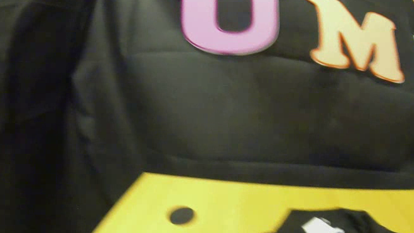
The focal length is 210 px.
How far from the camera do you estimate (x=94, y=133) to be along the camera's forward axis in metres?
0.605

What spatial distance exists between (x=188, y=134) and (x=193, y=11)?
1.404ft

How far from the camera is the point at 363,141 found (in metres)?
0.493

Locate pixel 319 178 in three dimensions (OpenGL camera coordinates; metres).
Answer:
(0.376, -0.211, -0.560)

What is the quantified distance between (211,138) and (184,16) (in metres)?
0.429

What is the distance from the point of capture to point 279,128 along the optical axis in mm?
550

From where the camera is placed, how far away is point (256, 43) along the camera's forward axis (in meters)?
0.503

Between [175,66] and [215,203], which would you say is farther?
[175,66]

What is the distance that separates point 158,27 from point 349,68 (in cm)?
55.9

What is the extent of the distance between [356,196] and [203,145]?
466 millimetres

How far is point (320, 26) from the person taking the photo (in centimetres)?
44.3

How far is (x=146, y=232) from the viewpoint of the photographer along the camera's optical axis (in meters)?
0.265

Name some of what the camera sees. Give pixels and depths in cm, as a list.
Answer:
- yellow wooden table (132,228): 26.9 cm
- white tag (318,230): 24.9 cm

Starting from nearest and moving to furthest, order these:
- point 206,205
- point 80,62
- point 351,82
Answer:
point 206,205, point 351,82, point 80,62

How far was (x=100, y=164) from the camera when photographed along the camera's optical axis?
62.4 cm

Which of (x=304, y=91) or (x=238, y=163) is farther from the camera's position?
(x=238, y=163)

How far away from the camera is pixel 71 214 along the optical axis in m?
0.471

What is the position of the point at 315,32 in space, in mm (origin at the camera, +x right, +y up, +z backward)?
(287, 284, -454)
